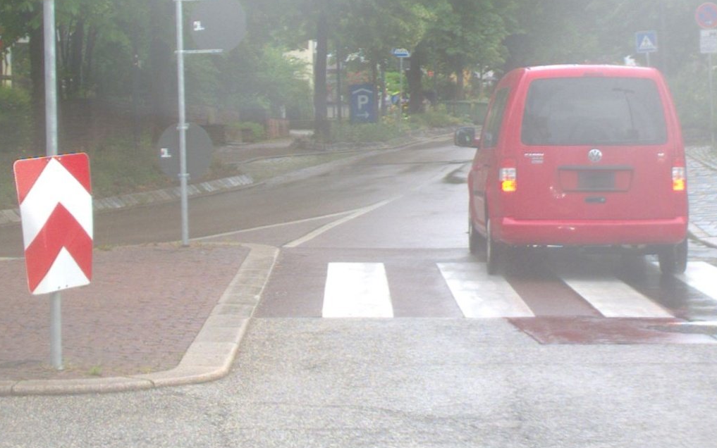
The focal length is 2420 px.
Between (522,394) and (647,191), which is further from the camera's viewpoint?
(647,191)

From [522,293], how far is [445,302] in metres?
0.89

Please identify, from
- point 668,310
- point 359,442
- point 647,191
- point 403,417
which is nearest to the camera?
point 359,442

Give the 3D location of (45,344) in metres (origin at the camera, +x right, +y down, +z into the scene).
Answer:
(-1.98, 0.75, 15.31)

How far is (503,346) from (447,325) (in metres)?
1.31

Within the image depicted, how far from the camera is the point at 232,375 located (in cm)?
1355

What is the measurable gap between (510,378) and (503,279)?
279 inches

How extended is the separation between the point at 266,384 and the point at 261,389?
1.14 ft

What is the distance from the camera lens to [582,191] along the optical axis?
20.0 metres

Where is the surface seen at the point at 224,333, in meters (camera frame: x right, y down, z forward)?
(-0.87, 0.70, 15.73)

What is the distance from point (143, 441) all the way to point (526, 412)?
2.12 meters

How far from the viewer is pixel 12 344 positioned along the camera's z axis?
15.3 m

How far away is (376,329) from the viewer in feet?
53.8

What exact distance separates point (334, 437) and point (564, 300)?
857 cm

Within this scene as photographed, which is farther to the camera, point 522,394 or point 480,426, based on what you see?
point 522,394

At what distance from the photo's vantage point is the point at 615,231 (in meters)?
19.9

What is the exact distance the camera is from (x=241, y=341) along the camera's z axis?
15237 mm

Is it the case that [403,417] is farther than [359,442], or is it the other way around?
[403,417]

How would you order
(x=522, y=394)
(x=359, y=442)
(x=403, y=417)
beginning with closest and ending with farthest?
(x=359, y=442), (x=403, y=417), (x=522, y=394)

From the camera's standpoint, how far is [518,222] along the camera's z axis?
2032 cm

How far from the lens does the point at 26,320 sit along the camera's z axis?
54.8 ft

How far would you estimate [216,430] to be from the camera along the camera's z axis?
1148 centimetres

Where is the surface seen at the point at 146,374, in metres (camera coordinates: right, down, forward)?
(-1.18, 0.83, 13.47)
